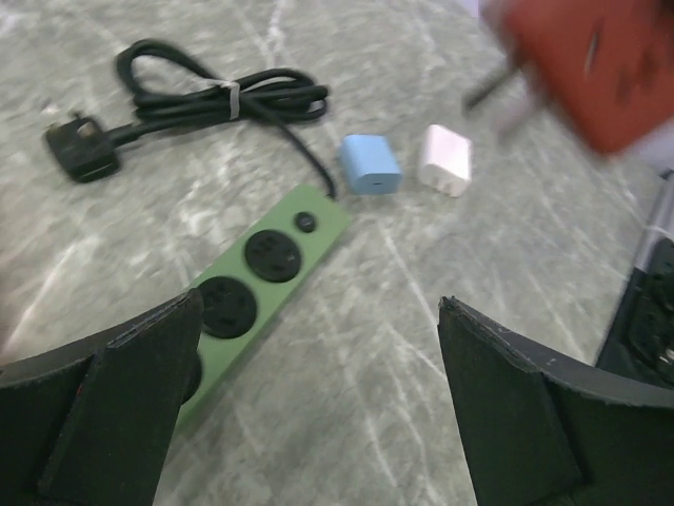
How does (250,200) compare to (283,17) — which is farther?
(283,17)

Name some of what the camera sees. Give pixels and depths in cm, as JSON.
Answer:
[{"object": "red cube", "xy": [589, 64], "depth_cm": 10.8}, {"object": "strip", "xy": [263, 279], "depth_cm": 24.2}]

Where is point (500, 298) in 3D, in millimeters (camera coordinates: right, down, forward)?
(139, 36, 345)

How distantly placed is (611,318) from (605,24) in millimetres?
361

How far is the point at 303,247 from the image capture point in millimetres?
264

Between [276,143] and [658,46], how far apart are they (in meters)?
0.275

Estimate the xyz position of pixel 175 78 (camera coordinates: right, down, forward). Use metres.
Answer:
(-0.133, -0.147, 0.339)

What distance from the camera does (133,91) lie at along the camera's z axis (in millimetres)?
289

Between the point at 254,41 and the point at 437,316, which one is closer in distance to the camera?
the point at 437,316

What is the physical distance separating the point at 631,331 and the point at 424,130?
0.272 meters

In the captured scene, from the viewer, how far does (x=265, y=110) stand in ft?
1.078

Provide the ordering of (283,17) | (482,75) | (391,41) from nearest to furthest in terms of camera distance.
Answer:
(283,17) → (391,41) → (482,75)

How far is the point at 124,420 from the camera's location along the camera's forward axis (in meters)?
0.096

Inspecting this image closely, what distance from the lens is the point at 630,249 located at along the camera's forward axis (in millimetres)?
457

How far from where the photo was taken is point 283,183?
1.059ft

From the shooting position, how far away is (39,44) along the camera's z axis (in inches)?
12.07

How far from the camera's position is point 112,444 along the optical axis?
0.092 m

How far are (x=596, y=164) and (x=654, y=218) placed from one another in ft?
0.314
